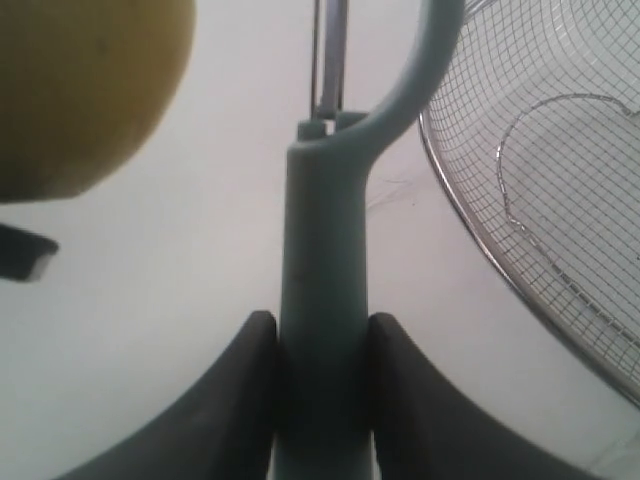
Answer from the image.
1. What's the range from the camera to the spot at (170, 86)? Reply in plain English.
That's 8.9 cm.
2. What distance separates the spot at (77, 363) from the camera? Reply in plain English.
Looks like 28.8 cm.
3. is the spot at (403, 227) closer than 20 cm to the camera
no
4. From this vantage point, how far off is the spot at (577, 225)? Reply in plain English.
It's 27.8 cm away.
5. Need depth of the spot at (557, 86) from the camera. Reply in plain English.
31.0 cm or so.
